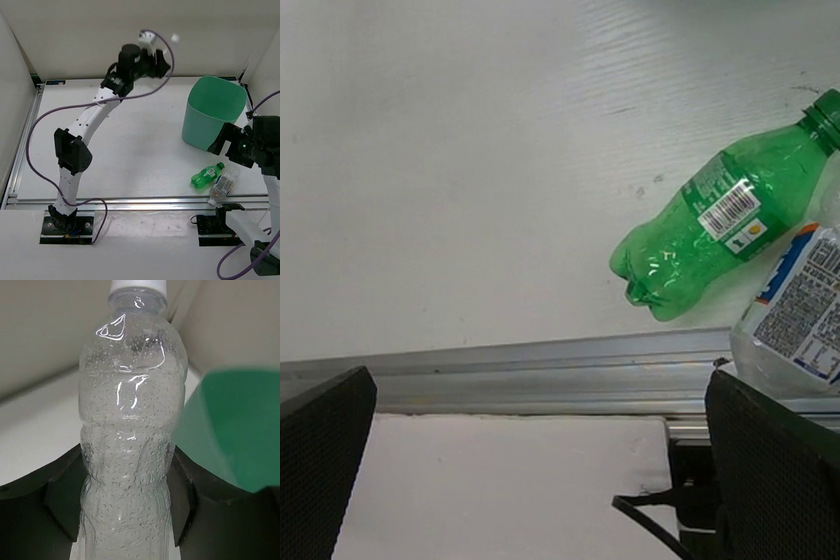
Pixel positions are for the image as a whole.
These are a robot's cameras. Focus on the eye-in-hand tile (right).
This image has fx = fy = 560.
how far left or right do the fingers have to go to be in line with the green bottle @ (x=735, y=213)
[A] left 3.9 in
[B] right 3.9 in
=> B
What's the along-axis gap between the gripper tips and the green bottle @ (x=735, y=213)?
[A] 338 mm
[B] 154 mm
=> B
